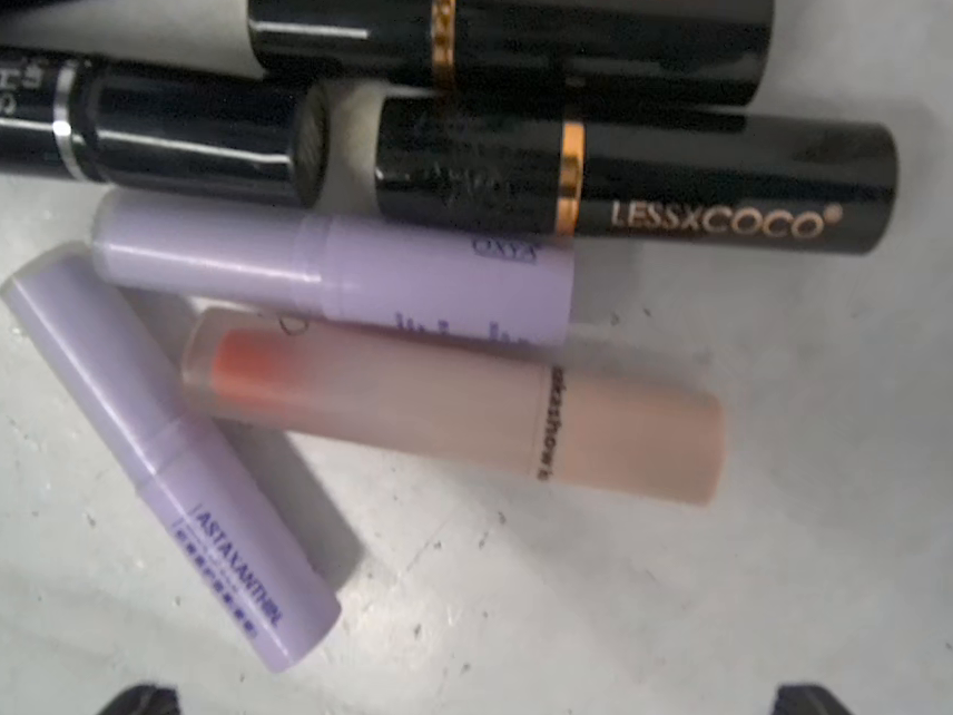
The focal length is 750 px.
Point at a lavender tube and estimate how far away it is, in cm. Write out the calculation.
Position in the image: (180, 463)
Endpoints: (36, 262), (311, 647)
Apparent size = √((311 − 36)² + (647 − 262)²) = 473 px
True size ≈ 8.0 cm
Depth = focal length × true size ÷ apparent size = 750 × 8.0 ÷ 473 = 12.7 cm
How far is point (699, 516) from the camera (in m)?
0.142
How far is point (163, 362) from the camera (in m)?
0.139
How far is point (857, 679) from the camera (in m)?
0.144
